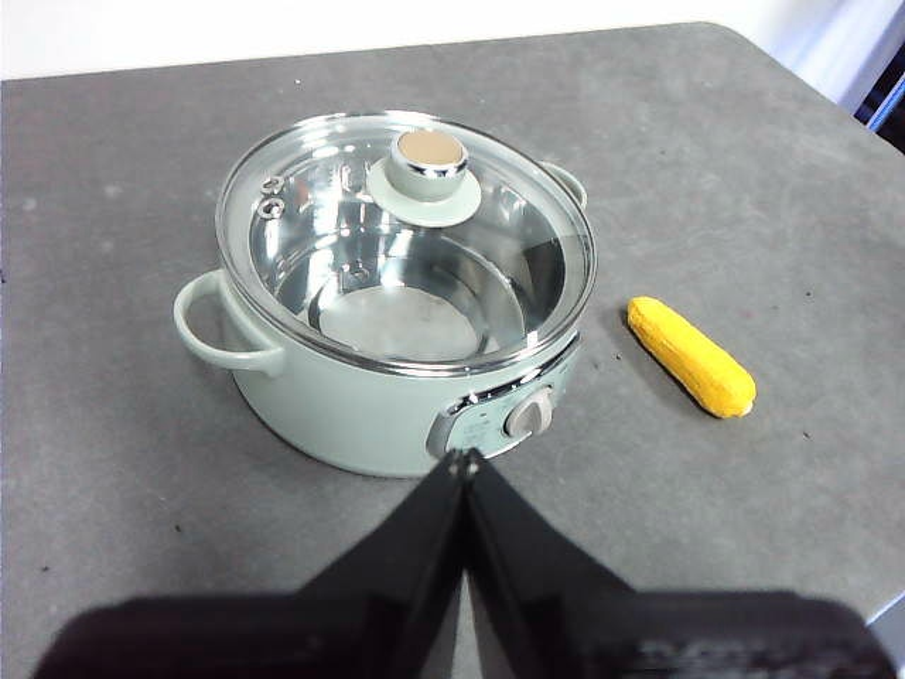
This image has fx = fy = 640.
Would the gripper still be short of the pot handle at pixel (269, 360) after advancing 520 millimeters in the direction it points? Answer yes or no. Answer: No.
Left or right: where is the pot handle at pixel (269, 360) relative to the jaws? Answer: Left.
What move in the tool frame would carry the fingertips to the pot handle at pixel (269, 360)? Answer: 10.6 centimeters left, 6.1 centimeters down, 21.0 centimeters forward.
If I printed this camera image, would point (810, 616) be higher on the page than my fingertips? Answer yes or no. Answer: No.
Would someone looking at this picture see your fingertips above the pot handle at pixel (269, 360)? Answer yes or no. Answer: No.
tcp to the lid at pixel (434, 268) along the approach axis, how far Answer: About 39.4 centimeters.
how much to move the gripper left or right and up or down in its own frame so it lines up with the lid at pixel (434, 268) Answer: 2.3 centimeters left, 5.6 centimeters down.
